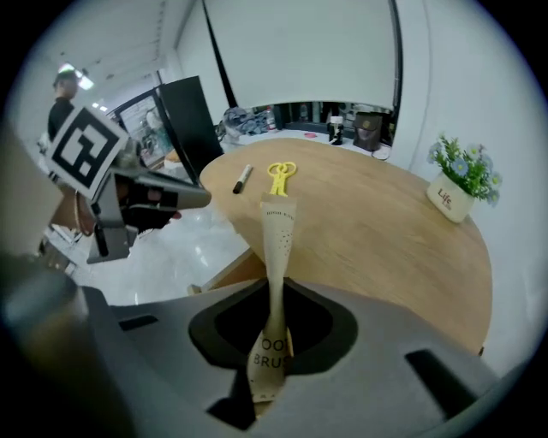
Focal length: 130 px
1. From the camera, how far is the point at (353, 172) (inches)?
12.6 in
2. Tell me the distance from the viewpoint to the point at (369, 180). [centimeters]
28.8 cm
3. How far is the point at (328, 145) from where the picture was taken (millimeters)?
478 mm
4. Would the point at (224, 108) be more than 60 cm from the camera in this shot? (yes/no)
yes
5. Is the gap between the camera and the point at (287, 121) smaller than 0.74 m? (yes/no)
no
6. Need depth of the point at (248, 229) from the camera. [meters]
0.232 m
